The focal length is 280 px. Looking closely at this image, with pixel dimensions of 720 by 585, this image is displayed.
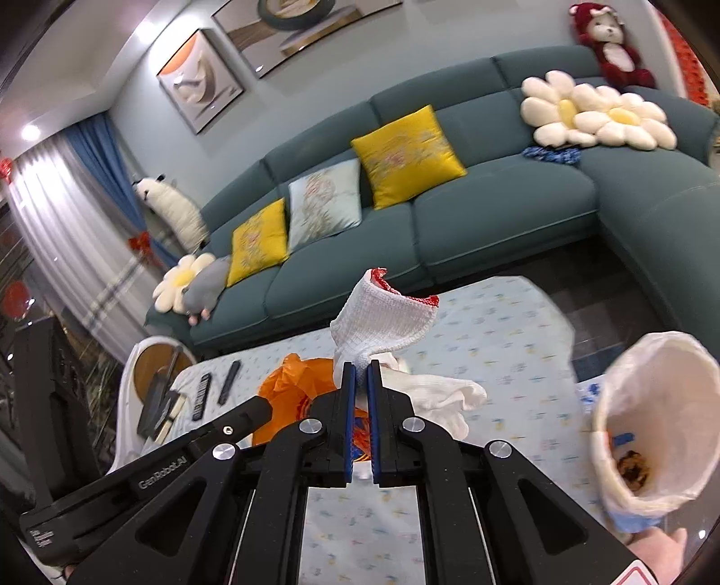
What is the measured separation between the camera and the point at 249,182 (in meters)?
1.55

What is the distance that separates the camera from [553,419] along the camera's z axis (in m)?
0.29

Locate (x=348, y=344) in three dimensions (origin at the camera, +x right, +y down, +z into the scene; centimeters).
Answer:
(-0.7, 2.1, 13.6)

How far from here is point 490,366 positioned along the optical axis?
1.332ft

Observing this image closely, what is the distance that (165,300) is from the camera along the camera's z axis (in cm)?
142.6

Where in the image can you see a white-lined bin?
(651, 428)

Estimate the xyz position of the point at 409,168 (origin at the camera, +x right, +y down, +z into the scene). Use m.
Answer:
(0.204, -0.574, 1.097)

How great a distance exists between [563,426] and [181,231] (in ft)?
7.86

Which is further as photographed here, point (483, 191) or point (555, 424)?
point (483, 191)

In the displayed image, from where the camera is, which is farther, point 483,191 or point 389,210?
point 389,210

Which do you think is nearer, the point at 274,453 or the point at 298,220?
the point at 274,453

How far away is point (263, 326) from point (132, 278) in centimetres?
128.8

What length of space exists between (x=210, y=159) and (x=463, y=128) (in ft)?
5.38

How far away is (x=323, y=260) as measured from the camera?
1.14 meters

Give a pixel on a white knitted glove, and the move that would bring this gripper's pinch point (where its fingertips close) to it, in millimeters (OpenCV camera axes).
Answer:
(383, 321), offset (9, -27, 6)

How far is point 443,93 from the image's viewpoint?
106.6 cm

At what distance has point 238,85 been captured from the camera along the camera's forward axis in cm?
122.3

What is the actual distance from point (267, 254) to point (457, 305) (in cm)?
111.3

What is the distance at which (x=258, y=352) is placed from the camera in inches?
30.70
